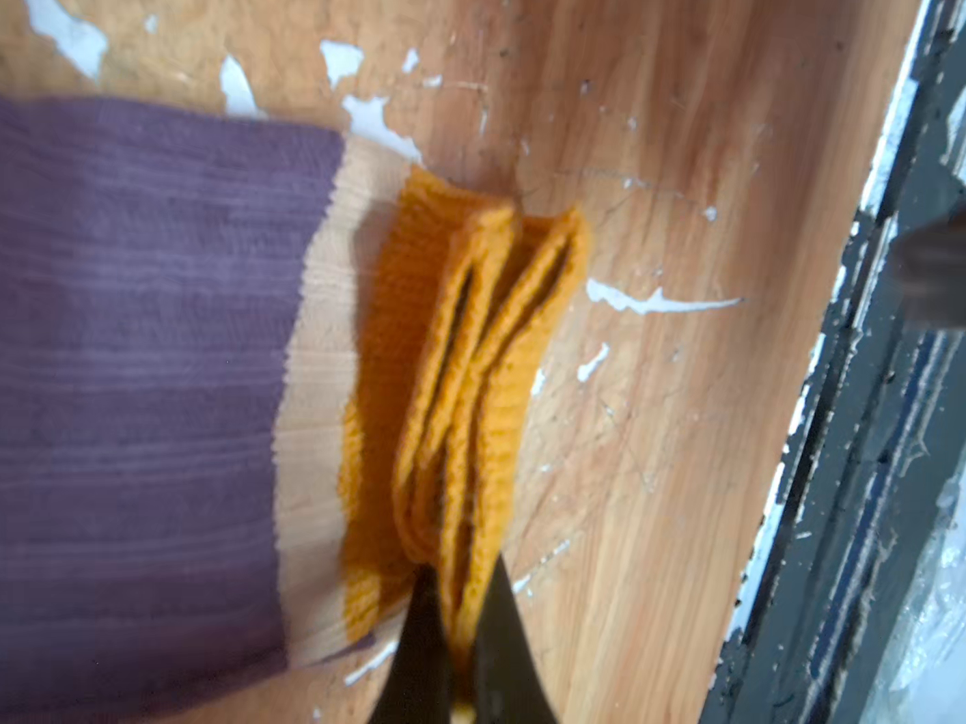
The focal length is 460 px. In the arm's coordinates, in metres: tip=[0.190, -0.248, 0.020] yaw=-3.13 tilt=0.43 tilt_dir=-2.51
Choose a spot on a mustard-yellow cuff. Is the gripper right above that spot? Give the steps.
Mustard-yellow cuff: pixel (471, 366)
Going straight down, the gripper lands at: (436, 536)
Error right in the image ~ 0.000 m
Error up in the image ~ 0.043 m
Image right, in the arm's axes = (cos(yaw), sin(yaw)) = (cos(-3.13), sin(-3.13)) = (-1.000, -0.012)
Image up, in the arm's axes = (-sin(yaw), cos(yaw)) = (0.012, -1.000)
Move = error right * image right + error up * image up = 0.000 * (-1.000, -0.012) + 0.043 * (0.012, -1.000) = (0.001, -0.043) m
Target = tip + move = (0.190, -0.248) + (0.001, -0.043) = (0.191, -0.291) m
Length of the move = sqrt(0.001**2 + (-0.043)**2) = 0.043 m
Lined up (within 0.02 m)? 0.043 >= 0.02, so no
